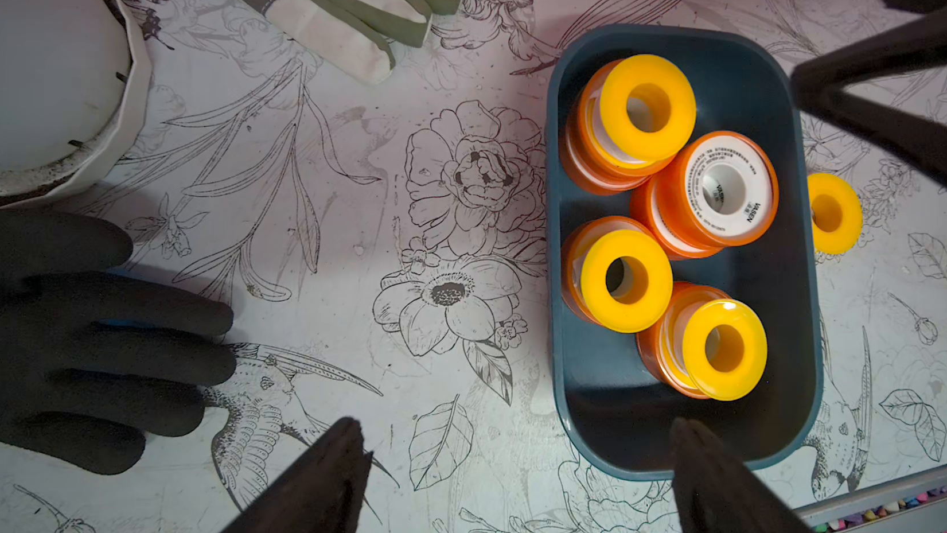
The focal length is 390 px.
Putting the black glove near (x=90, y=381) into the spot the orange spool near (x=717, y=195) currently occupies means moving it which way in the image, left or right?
right

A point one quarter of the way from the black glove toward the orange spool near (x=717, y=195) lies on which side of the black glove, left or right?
right

